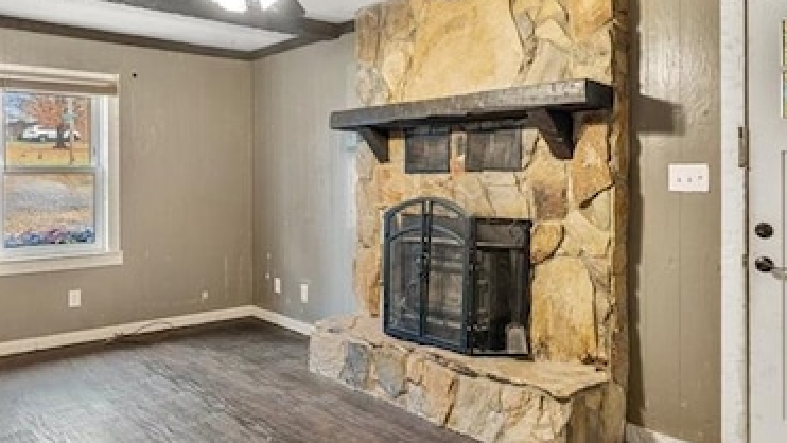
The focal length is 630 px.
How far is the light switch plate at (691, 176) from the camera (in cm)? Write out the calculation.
Opposite edges: (667, 178), (709, 178)
True size ≈ 19.3 cm
Size in pixels = 709 - 667 = 42 px
Distance from the camera = focal length · true size / size in pixels = 630 · 19.3 / 42 = 289.5 cm
